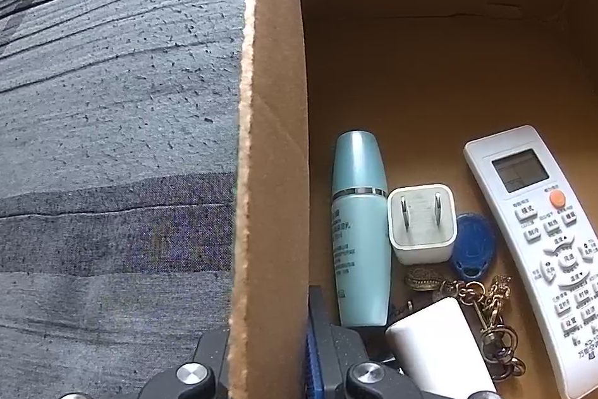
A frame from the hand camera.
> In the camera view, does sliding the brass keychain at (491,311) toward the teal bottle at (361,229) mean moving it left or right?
left
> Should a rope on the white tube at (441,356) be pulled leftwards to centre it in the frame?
yes
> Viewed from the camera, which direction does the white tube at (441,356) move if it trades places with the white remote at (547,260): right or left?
right
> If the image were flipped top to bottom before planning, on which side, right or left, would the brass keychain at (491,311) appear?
right
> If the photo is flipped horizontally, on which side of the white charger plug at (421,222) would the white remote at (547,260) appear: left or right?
left
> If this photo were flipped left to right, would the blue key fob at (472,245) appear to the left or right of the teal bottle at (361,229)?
left
